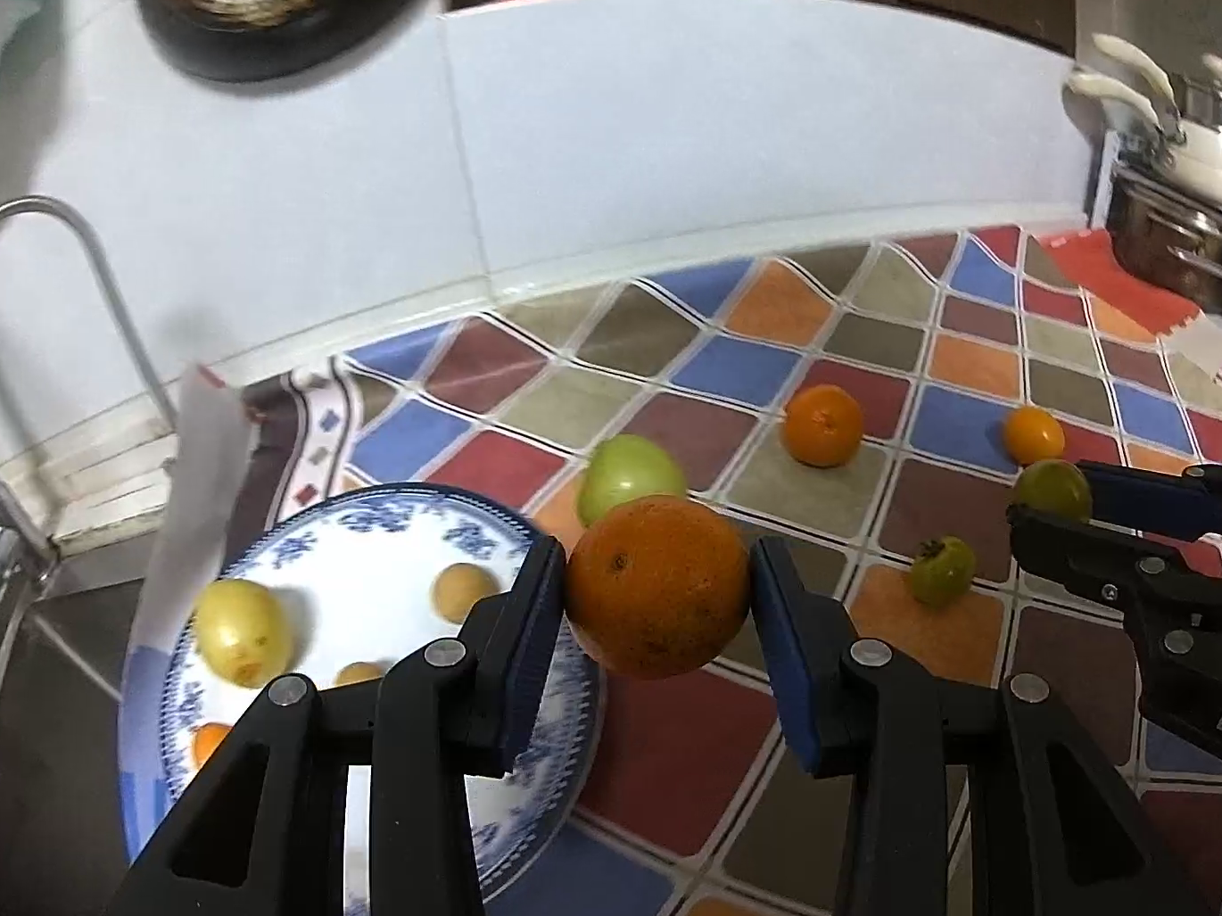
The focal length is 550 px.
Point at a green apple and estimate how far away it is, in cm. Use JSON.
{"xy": [630, 466], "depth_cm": 22.3}
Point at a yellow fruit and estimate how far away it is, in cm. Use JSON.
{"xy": [462, 583], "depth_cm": 20.3}
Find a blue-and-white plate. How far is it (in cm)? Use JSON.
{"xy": [352, 567], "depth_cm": 23.2}
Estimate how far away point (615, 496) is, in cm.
21.8
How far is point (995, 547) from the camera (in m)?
0.219
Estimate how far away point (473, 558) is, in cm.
23.2
